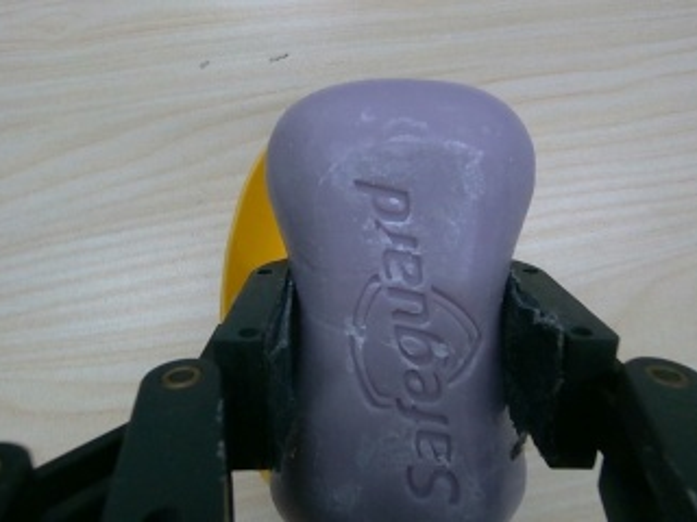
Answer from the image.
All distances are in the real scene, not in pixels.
How much is the distance from pixel (645, 286) to pixel (665, 209)? Use a full sentence.
Answer: Taking depth into account, pixel (645, 286) and pixel (665, 209) are 3.6 centimetres apart.
how far between pixel (175, 22) and pixel (560, 338)
Use a full sentence.
Answer: Going straight from pixel (175, 22) to pixel (560, 338) covers 21.4 centimetres.
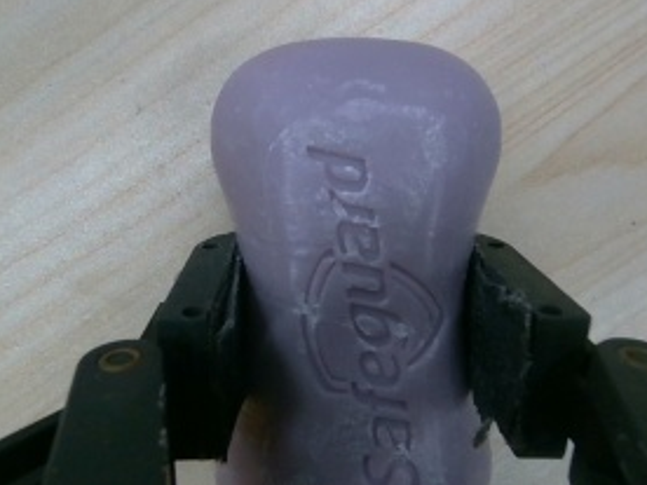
How much is the distance from pixel (87, 106) to pixel (352, 322)? Use a full sentence.
Answer: Taking depth into account, pixel (87, 106) and pixel (352, 322) are 8.2 centimetres apart.
how far between pixel (277, 397) and pixel (416, 296)
Use a full sentence.
Answer: Going straight from pixel (277, 397) to pixel (416, 296) covers 2.6 centimetres.
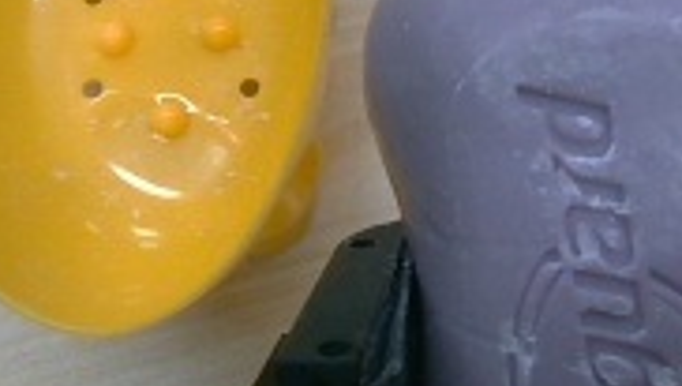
How much is the distance from pixel (245, 342) to pixel (222, 28)? Use a full sentence.
Answer: Taking depth into account, pixel (245, 342) and pixel (222, 28) are 6.9 centimetres apart.
how far between pixel (668, 58) and pixel (526, 365)
Use a full sentence.
Answer: Going straight from pixel (668, 58) to pixel (526, 365) covers 3.0 centimetres.
